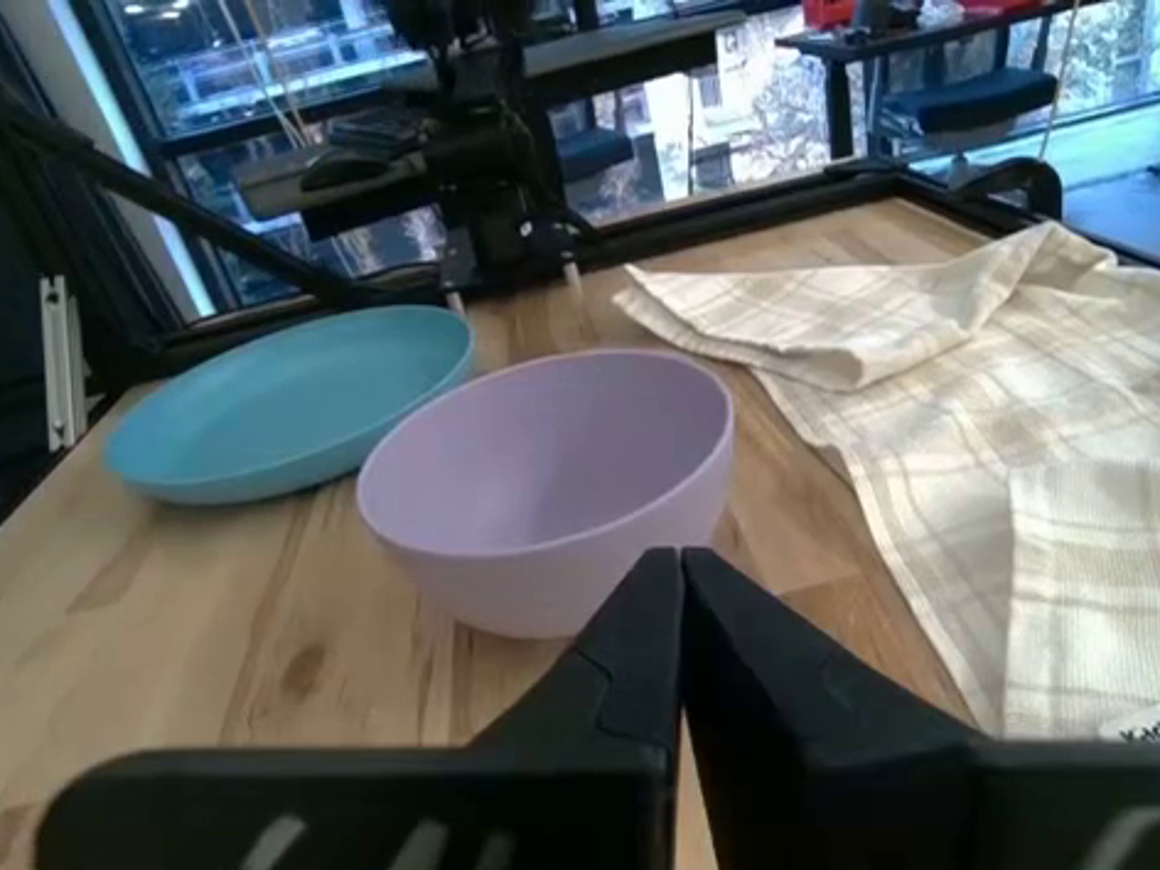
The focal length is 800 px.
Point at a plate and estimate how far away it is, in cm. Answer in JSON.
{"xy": [276, 416], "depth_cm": 57.5}
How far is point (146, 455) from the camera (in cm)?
51.3
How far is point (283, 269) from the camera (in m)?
0.690
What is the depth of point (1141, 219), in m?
2.828
